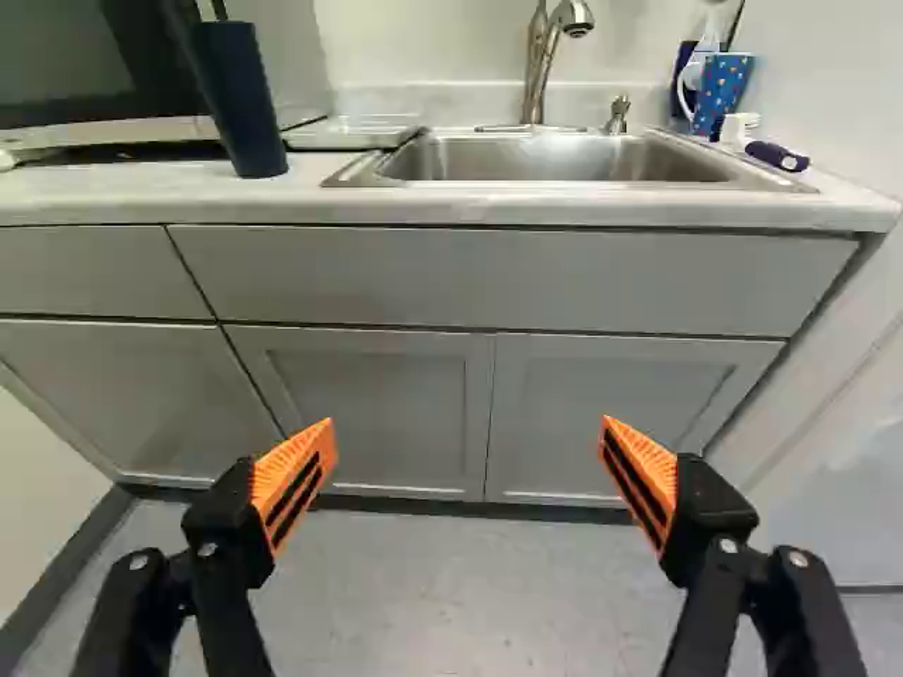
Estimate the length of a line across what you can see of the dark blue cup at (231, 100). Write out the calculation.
Real size ≈ 7.7 cm
Edge pixels: (209, 106), (269, 91)
Apparent size = √((269 - 209)² + (106 - 91)²) = 62 px
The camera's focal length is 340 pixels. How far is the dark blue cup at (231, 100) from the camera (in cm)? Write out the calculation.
Depth = focal length · real size / apparent size = 340 · 7.7 / 62 = 42.2 cm
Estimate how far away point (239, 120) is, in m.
0.43
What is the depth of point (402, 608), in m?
0.79
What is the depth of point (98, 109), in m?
0.54
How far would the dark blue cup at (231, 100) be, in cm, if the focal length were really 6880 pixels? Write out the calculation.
Depth = focal length · real size / apparent size = 6880 · 7.7 / 62 = 854.5 cm
